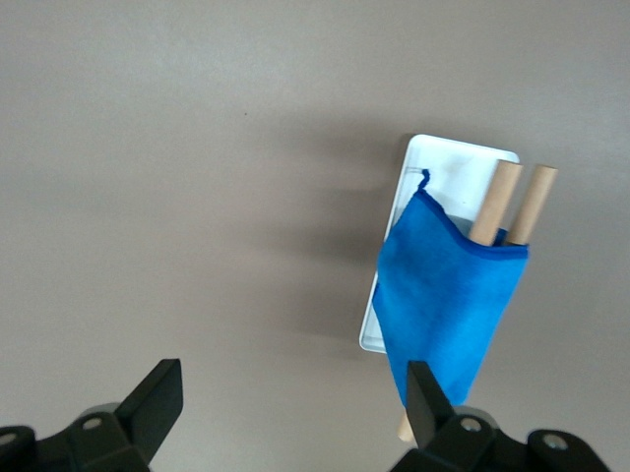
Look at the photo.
Find the towel. Give the pixel, then the depth in mm.
Answer:
(443,300), 294 mm
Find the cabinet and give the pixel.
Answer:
This image doesn't seem to have a cabinet in it.
Tell me if the point at (528,80) is farther away than the point at (362,351). Write 1 for yes and 0 for no.
Answer:
0
Determine whether the rods at (496,202) is positioned at a distance of less than 200 mm from the camera. Write 1 for yes and 0 for no.
Answer:
0
